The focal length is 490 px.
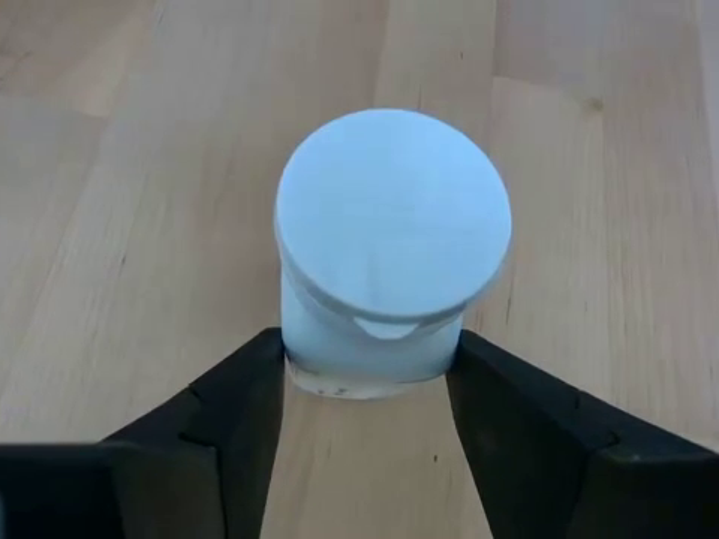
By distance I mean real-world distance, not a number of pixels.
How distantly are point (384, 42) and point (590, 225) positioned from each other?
10.9 centimetres

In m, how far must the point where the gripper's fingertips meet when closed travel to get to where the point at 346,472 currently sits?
0.053

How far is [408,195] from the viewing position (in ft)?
0.267

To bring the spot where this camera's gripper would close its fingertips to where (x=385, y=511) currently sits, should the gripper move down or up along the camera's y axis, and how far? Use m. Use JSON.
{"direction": "down", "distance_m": 0.051}

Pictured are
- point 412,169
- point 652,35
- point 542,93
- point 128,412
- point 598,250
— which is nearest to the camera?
point 412,169

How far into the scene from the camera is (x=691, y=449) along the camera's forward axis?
6.4 cm

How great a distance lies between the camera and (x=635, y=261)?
7.28 inches

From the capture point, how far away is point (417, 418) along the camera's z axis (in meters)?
0.152

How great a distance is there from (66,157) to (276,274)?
84mm

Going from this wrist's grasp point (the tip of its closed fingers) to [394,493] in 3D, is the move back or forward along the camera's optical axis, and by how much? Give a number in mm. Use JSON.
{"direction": "forward", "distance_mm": 34}

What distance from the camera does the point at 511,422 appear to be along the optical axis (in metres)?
0.078

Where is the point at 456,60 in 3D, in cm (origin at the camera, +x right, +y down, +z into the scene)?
(3.9, -8.6, 20.3)

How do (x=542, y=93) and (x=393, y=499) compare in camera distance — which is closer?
(x=393, y=499)

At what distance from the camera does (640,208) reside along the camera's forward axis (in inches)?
7.60

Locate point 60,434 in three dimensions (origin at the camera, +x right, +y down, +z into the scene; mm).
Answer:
(-86, 48, 133)

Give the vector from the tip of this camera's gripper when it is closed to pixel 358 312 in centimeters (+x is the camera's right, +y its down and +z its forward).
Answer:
(-0.2, -1.3, -3.4)

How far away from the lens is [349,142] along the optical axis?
8.3 cm

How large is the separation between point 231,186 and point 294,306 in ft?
0.293

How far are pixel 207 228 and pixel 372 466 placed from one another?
0.305ft

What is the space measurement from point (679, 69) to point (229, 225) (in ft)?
0.676

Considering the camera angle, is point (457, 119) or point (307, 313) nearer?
point (307, 313)

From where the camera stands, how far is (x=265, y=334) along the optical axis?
102 mm

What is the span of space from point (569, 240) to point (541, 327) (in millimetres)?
36

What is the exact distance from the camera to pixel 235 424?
67 mm

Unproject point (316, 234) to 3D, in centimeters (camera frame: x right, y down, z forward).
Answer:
(-0.7, -0.6, 7.8)

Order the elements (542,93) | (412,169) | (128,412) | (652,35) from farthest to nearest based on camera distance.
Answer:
(652,35) > (542,93) > (128,412) > (412,169)

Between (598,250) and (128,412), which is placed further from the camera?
(598,250)
